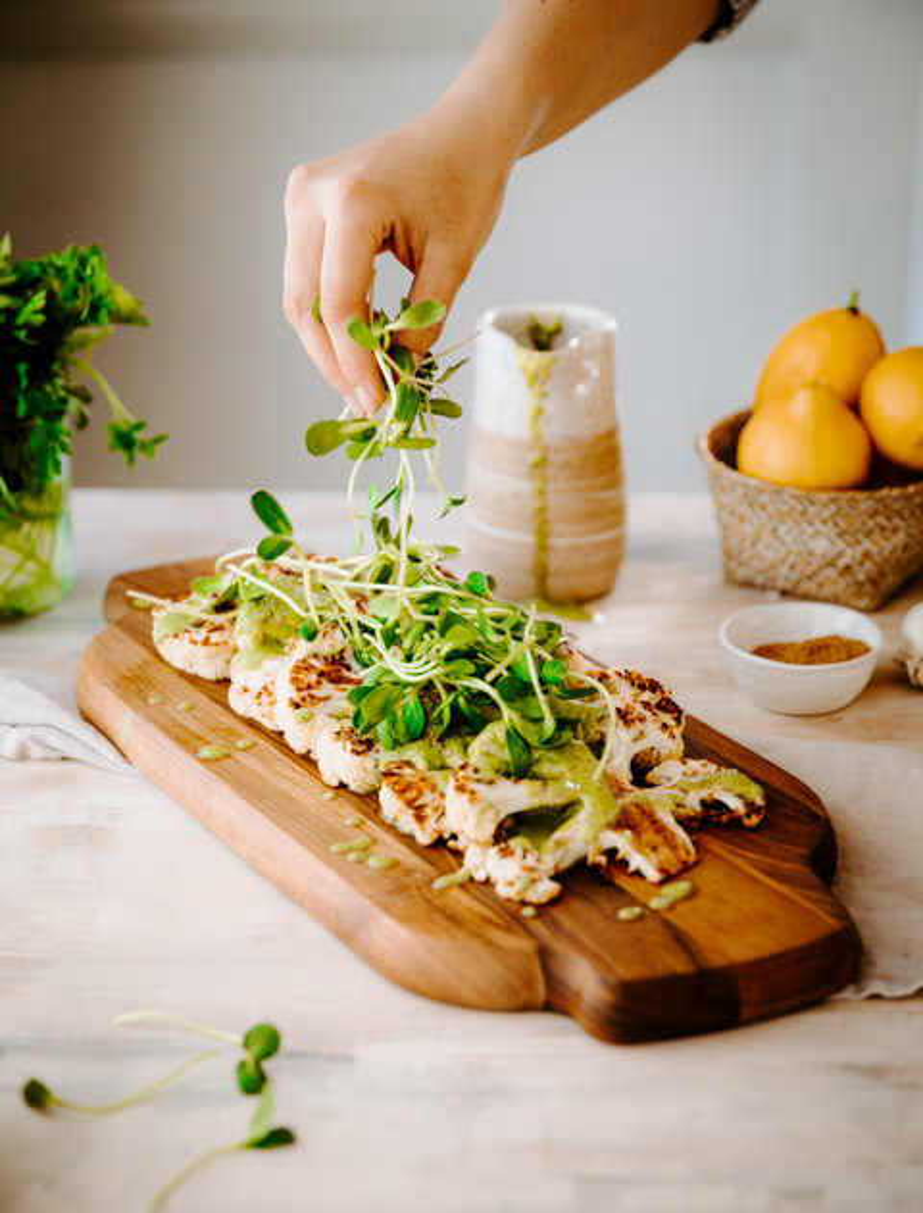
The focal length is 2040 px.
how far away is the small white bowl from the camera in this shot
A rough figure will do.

1041 millimeters

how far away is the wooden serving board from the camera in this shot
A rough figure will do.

841 millimeters

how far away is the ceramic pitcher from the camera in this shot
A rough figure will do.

1147 millimeters

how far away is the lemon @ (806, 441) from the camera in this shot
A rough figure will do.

1136 millimeters

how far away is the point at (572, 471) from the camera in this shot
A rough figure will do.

1153 millimeters

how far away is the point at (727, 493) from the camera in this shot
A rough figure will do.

1171 millimeters

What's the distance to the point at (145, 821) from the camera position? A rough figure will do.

960 millimeters

